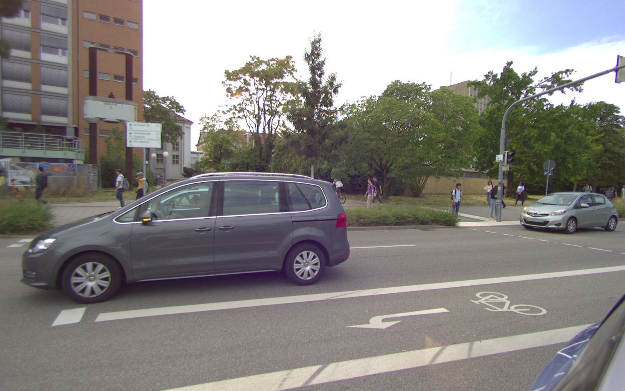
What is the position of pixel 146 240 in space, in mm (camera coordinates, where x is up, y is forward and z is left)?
(-626, 4336, 2169)

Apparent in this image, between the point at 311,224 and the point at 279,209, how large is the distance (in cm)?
56

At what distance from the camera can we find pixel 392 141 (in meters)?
19.6

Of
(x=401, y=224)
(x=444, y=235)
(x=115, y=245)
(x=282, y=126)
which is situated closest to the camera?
(x=115, y=245)

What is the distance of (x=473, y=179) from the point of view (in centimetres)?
4172

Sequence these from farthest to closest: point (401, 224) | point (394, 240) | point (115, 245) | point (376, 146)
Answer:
point (376, 146)
point (401, 224)
point (394, 240)
point (115, 245)

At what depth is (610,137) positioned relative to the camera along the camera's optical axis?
36911mm

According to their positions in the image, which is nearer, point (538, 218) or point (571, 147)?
point (538, 218)

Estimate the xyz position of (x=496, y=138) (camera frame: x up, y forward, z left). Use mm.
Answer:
(4611, 29317, -17111)

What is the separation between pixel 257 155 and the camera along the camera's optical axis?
43152 millimetres

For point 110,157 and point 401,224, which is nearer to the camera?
point 401,224

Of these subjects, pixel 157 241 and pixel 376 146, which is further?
pixel 376 146

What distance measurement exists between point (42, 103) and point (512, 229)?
166 ft

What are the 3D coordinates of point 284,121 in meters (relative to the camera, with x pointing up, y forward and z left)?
(2.38, 11.42, 0.83)

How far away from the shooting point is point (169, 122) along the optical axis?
2708 inches

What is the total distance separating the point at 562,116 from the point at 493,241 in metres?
23.0

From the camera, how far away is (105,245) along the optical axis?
417cm

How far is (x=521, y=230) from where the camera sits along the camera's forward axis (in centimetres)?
1166

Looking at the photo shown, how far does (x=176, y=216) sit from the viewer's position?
486cm

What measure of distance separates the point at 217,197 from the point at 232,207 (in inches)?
18.6

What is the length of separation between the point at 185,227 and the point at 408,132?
15806 mm

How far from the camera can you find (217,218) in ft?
15.2

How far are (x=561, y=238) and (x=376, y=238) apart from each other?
585 centimetres
